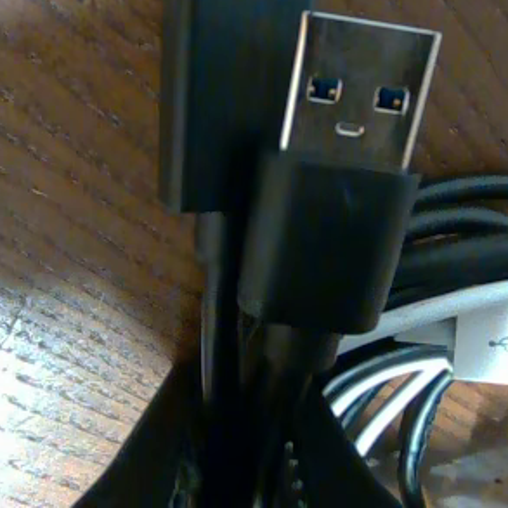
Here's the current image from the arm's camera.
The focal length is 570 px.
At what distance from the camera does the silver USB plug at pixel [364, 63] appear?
About 55 mm from the camera.
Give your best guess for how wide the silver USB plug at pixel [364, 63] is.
Around 14 mm, I'd say.
